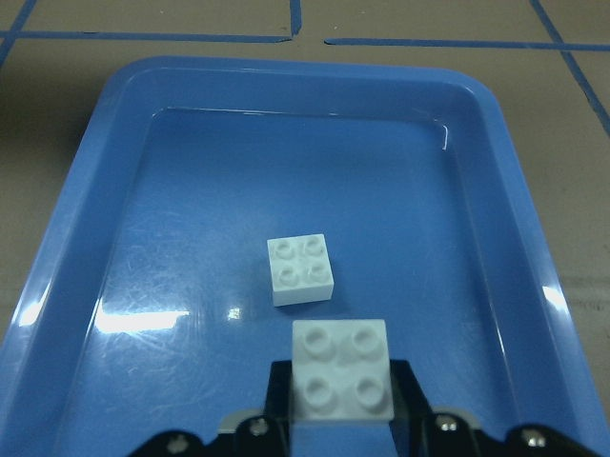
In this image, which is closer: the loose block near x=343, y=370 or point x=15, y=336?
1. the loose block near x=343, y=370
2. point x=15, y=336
1
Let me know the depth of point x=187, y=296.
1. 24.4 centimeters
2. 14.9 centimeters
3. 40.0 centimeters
1
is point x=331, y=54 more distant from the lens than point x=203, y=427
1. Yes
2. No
1
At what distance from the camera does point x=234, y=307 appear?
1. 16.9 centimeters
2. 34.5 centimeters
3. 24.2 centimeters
3
